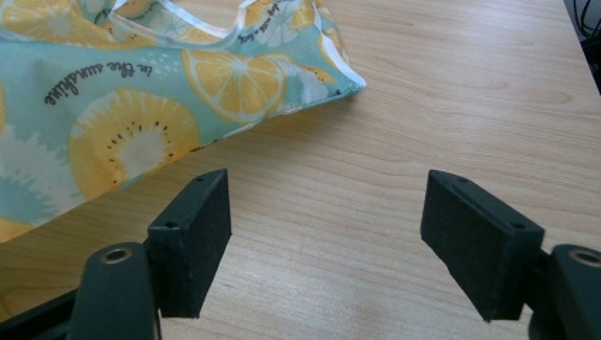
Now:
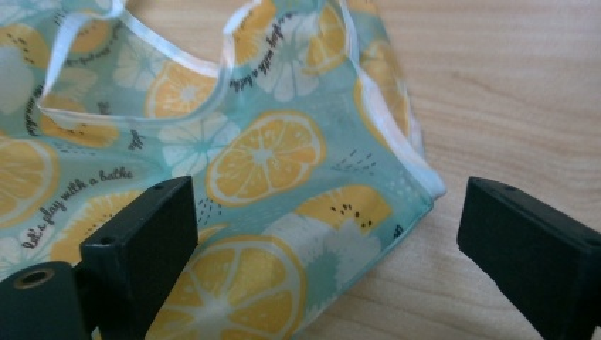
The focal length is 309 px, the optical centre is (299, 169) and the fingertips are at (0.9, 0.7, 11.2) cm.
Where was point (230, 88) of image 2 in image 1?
[237, 40]
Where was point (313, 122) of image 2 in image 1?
[291, 57]
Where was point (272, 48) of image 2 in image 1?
[270, 16]
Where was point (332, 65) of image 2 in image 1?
[307, 25]
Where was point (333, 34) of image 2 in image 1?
[309, 12]
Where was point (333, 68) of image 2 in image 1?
[307, 27]
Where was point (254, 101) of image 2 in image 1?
[253, 49]
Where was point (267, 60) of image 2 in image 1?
[266, 23]
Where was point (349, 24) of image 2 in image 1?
[317, 14]
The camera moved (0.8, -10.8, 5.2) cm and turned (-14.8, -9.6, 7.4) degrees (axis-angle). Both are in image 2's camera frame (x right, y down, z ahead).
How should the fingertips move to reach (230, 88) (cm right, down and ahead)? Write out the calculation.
In image 1: (237, 40)
Lens distortion: small
Without the rotation = (237, 40) rotated by (14.8, 9.6, -7.4) degrees = (261, -55)
Parallax in y = -55 − 88 = -143 px
Pixels from centre = -55 − 169 = -224 px
Depth = (focal length × move down − pixels from centre × move ahead) / parallax = (309 × (-10.8) − (-224) × 5.2) / (-143) = (-3337.2 − (-1164.8)) / (-143) = -2172.4 / (-143) = 15.2 cm
Right of the camera = (x − centre x) × depth / focal length = (230 − 299) × 15.2 / 309 = -3.4 cm
Down from the camera = (y − centre y) × depth / focal length = (88 − 169) × 15.2 / 309 = -4.0 cm
Offset = (right, down, depth) − fingertips = (-3.4, -4.0, 15.2) − (0.9, 0.7, 11.2) = (-4.3, -4.7, 4.0) cm
Is that point where the fingertips would close? no
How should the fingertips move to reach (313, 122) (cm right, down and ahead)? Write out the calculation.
In image 1: (291, 57)
Lens distortion: small
Without the rotation = (291, 57) rotated by (14.8, 9.6, -7.4) degrees = (323, -47)
Parallax in y = -47 − 122 = -169 px
Pixels from centre = -47 − 169 = -216 px
Depth = (focal length × move down − pixels from centre × move ahead) / parallax = (309 × (-10.8) − (-216) × 5.2) / (-169) = (-3337.2 − (-1123.2)) / (-169) = -2214 / (-169) = 13.1 cm
Right of the camera = (x − centre x) × depth / focal length = (313 − 299) × 13.1 / 309 = 0.6 cm
Down from the camera = (y − centre y) × depth / focal length = (122 − 169) × 13.1 / 309 = -2.0 cm
Offset = (right, down, depth) − fingertips = (0.6, -2.0, 13.1) − (0.9, 0.7, 11.2) = (-0.3, -2.7, 1.9) cm
Is that point where the fingertips would close? no
